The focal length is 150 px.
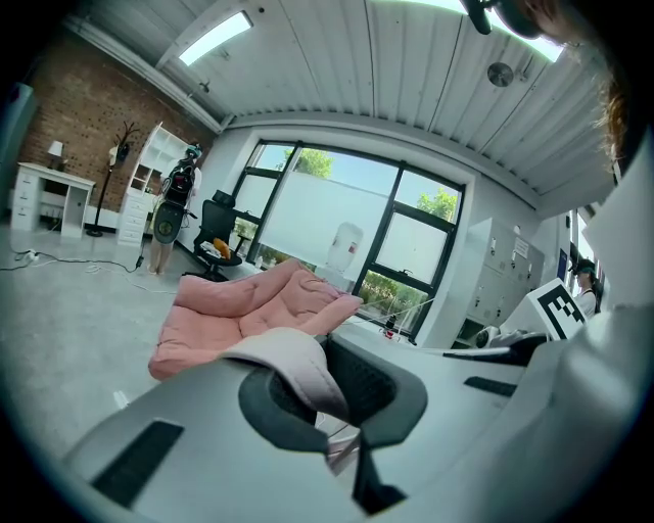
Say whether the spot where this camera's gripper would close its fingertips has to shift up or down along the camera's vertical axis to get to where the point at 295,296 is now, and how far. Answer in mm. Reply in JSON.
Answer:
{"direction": "down", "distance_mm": 150}

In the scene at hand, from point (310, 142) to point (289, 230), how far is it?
5.195 feet

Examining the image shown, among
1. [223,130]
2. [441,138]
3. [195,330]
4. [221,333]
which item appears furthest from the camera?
[223,130]

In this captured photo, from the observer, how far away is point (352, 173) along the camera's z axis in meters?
2.142

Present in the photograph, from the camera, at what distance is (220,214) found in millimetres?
1830

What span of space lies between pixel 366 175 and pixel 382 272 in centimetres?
142.0

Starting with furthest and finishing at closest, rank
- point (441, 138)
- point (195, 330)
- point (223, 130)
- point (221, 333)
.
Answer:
point (223, 130) > point (441, 138) > point (221, 333) > point (195, 330)

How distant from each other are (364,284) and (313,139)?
2.423m

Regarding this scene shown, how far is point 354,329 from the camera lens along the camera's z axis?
63.21 inches

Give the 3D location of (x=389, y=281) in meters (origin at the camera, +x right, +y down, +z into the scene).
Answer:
(0.844, 0.298, 1.957)

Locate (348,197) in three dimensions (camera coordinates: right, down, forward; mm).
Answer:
(332, -880, 2135)

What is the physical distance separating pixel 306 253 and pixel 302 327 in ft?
5.802

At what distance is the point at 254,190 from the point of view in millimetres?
2506

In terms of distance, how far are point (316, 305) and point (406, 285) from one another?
163.8 centimetres

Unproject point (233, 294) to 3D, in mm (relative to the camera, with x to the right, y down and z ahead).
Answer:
(-522, 203, 796)

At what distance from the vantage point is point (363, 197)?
208.7cm

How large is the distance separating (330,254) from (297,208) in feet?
3.707

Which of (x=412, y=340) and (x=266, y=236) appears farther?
(x=266, y=236)

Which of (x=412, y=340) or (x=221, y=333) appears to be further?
(x=412, y=340)

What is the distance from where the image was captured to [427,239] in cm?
184.7

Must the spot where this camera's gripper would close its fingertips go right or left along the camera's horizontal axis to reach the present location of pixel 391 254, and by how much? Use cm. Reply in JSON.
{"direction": "right", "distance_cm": 85.8}

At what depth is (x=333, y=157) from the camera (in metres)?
2.220

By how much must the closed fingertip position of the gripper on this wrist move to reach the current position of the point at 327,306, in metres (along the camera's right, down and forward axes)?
(-0.001, 0.142, 0.506)

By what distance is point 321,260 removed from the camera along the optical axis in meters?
2.193

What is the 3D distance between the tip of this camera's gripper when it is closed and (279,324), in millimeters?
744

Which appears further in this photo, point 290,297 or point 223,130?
point 223,130

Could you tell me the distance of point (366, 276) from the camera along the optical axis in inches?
79.58
